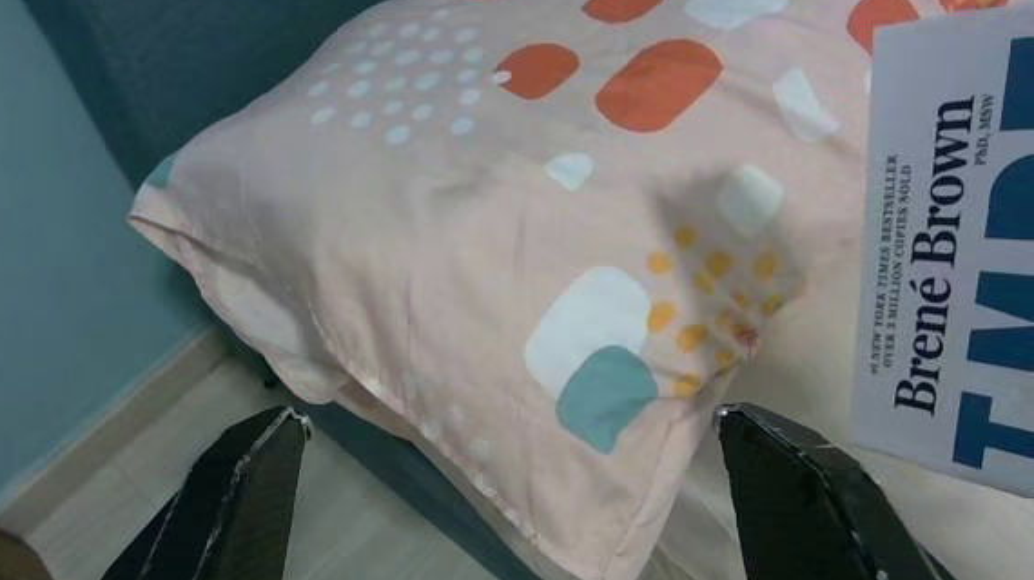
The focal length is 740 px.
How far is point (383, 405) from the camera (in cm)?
42.9
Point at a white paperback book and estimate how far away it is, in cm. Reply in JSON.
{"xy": [944, 376], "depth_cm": 25.1}
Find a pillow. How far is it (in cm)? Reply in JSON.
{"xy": [528, 209], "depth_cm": 37.6}
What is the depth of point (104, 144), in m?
0.623
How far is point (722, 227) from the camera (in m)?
0.385
